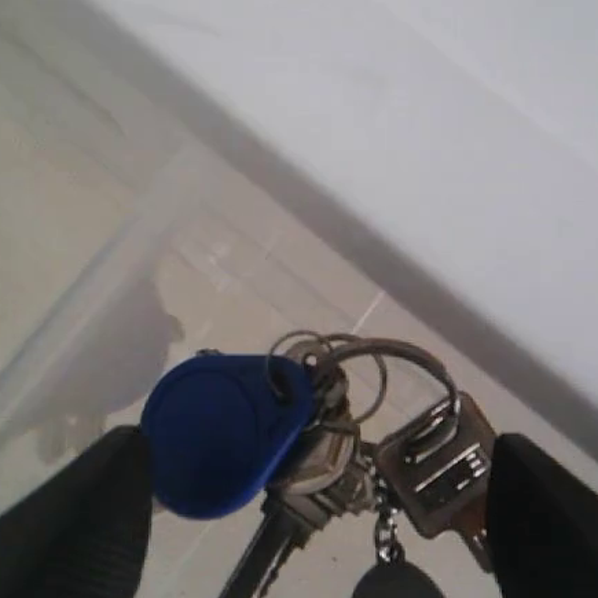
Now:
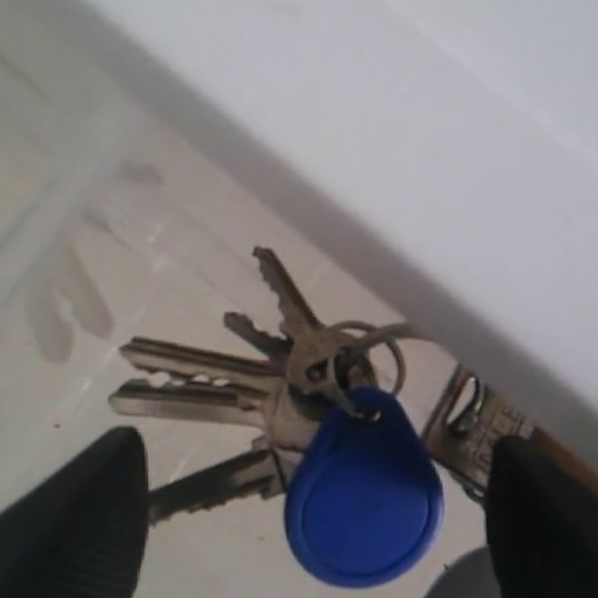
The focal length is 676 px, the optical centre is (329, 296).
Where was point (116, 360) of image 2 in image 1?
hidden
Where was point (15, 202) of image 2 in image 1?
[90, 229]
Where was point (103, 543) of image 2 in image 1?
on the gripper
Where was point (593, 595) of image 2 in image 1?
on the gripper
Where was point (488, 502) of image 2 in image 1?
on the gripper
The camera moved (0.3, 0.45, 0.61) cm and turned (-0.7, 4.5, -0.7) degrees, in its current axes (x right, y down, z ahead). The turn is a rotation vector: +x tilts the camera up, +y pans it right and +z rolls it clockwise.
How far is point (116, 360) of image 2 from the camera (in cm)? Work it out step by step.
Same point in image 1: hidden, so can't triangulate
Estimated depth ≈ 28.4 cm
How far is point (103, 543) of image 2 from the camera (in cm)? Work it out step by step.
Same point in image 1: it moves with the camera, so can't triangulate
Estimated depth ≈ 9.6 cm
